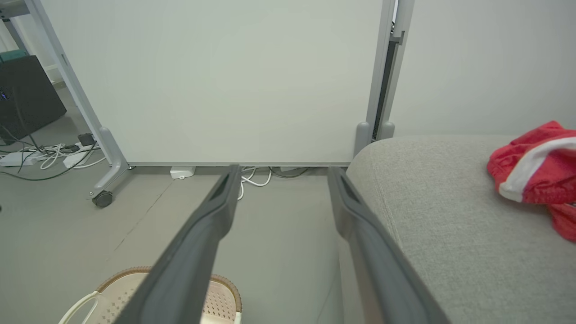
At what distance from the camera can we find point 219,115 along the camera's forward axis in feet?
2.450

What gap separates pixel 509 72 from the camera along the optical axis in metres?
0.559

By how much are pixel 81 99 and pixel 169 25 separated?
0.465m

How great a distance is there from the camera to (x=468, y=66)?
57.0 centimetres

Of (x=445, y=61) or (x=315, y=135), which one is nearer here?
(x=445, y=61)

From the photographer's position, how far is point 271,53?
618 mm

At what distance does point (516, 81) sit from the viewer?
56.8 cm

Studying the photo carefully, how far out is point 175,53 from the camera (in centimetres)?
64.1

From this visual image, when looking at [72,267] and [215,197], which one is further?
[72,267]

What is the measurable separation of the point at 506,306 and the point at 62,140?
79.90 inches

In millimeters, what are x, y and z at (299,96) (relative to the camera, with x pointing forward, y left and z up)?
(681, -44, 199)

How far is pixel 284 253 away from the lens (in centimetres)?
62.0

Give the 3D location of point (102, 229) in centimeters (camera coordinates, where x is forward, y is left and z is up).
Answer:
(72.0, 61.4, -23.1)

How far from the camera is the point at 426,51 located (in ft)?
1.858

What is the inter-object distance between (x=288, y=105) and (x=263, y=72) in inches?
4.91

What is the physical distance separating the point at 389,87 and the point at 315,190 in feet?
1.380

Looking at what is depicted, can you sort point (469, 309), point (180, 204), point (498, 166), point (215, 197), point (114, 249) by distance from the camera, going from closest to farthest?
1. point (215, 197)
2. point (469, 309)
3. point (498, 166)
4. point (114, 249)
5. point (180, 204)

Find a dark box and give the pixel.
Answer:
(26,97)
